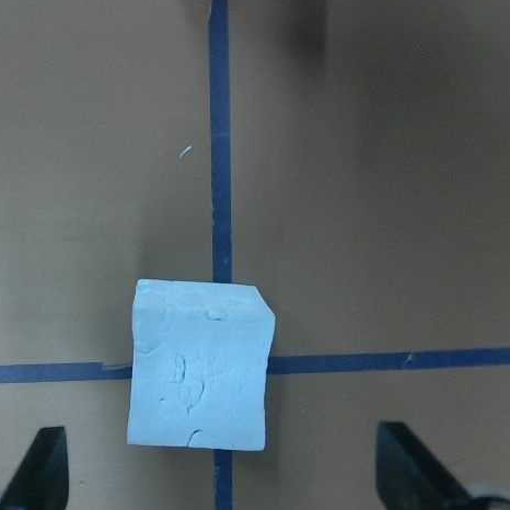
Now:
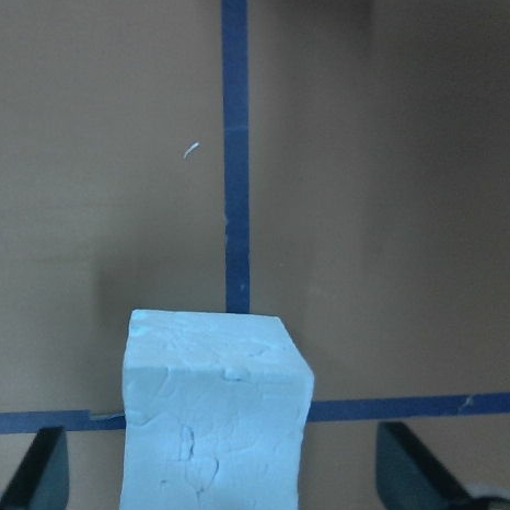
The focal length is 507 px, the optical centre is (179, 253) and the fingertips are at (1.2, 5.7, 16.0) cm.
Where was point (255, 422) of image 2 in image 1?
[231, 352]
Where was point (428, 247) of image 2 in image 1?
[371, 230]
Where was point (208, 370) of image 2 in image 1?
[196, 311]
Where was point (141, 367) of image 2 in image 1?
[146, 308]
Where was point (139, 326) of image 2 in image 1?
[144, 288]
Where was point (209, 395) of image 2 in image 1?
[197, 330]
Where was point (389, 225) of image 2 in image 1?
[340, 213]
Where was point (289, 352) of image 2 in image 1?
[259, 305]
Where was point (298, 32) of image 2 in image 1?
[267, 61]
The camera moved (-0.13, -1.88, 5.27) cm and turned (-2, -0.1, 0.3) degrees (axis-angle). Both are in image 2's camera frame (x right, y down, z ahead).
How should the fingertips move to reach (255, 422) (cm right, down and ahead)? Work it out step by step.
In image 1: (231, 352)
Lens distortion: small
Without the rotation = (231, 352) rotated by (2, 0.1, -0.3) degrees = (232, 333)
Shift in y = 333 - 422 = -89 px
Pixels from centre = 333 - 253 = 80 px
Depth = (focal length * move down - pixels from centre * move ahead) / shift = (507 * (-1.88) - 80 * 5.27) / (-89) = (-953.16 - 421.6) / (-89) = -1374.76 / (-89) = 15.4 cm
Right of the camera = (x - centre x) * depth / focal length = (255 - 179) * 15.4 / 507 = 2.3 cm
Down from the camera = (y - centre y) * depth / focal length = (422 - 253) * 15.4 / 507 = 5.1 cm
From the fingertips = (right, down, depth) - fingertips = (2.3, 5.1, 15.4) - (1.2, 5.7, 16.0) = (1.1, -0.6, -0.6) cm
Between the fingers? yes
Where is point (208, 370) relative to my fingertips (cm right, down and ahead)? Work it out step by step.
In image 1: (196, 311)
Lens distortion: small
Without the rotation = (196, 311) rotated by (2, 0.1, -0.3) degrees = (197, 293)
Shift in y = 293 - 370 = -77 px
Pixels from centre = 293 - 253 = 40 px
Depth = (focal length * move down - pixels from centre * move ahead) / shift = (507 * (-1.88) - 40 * 5.27) / (-77) = (-953.16 - 210.8) / (-77) = -1163.96 / (-77) = 15.1 cm
Right of the camera = (x - centre x) * depth / focal length = (208 - 179) * 15.1 / 507 = 0.9 cm
Down from the camera = (y - centre y) * depth / focal length = (370 - 253) * 15.1 / 507 = 3.5 cm
From the fingertips = (right, down, depth) - fingertips = (0.9, 3.5, 15.1) - (1.2, 5.7, 16.0) = (-0.3, -2.2, -0.9) cm
Between the fingers? no
